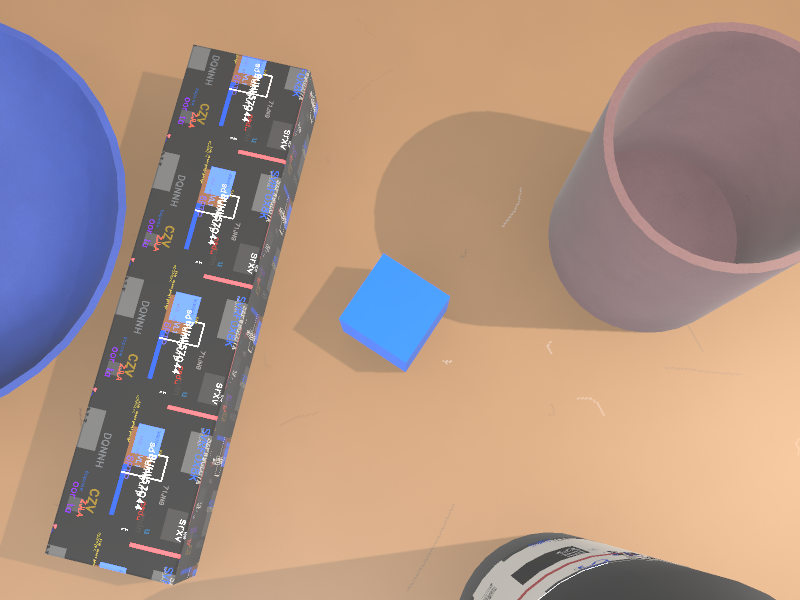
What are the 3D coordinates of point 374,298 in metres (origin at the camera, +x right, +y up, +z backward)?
(-0.010, 0.001, -0.376)

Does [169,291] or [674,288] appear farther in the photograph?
[169,291]

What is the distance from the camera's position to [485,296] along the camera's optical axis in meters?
0.408

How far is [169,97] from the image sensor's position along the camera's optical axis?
424 millimetres

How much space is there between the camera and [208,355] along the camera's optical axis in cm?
36.3

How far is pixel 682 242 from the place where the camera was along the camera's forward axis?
0.408 metres

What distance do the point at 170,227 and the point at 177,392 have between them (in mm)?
62

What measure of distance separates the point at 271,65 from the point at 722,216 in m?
0.195

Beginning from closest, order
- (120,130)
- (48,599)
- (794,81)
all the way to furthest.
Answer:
(794,81)
(48,599)
(120,130)

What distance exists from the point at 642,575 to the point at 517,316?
0.672ft

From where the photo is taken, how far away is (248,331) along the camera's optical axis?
38.0 centimetres

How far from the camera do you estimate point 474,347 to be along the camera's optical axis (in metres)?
0.404

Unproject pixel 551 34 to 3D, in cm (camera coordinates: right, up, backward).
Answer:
(6.6, 11.6, -43.0)

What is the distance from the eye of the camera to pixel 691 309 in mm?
353

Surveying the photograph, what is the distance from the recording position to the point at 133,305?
0.366 meters

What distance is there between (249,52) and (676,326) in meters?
0.215

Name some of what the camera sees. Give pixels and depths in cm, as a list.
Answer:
- cube [394, 312]: 37.5 cm

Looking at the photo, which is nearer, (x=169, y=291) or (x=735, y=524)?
(x=169, y=291)
